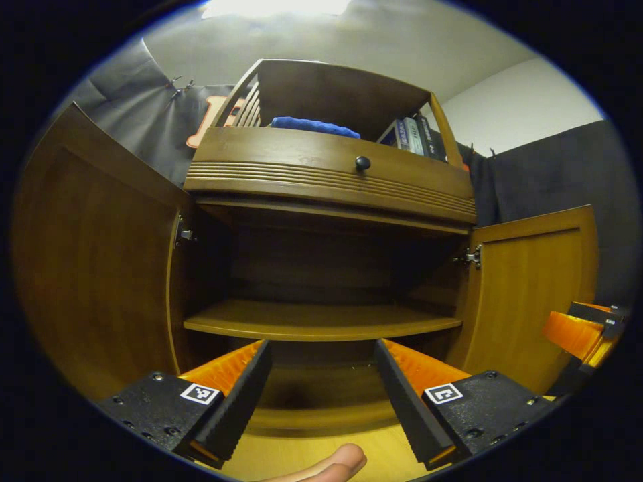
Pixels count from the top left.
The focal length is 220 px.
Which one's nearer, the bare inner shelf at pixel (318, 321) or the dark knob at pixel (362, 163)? The dark knob.
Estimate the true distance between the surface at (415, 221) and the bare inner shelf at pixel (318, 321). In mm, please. Approx. 267 millimetres.
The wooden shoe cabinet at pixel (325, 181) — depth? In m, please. Approx. 0.31 metres.
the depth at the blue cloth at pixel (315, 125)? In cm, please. Approx. 35 centimetres.
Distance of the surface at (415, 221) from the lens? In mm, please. Approx. 339 millimetres.
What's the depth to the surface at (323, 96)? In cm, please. Approx. 57 centimetres.
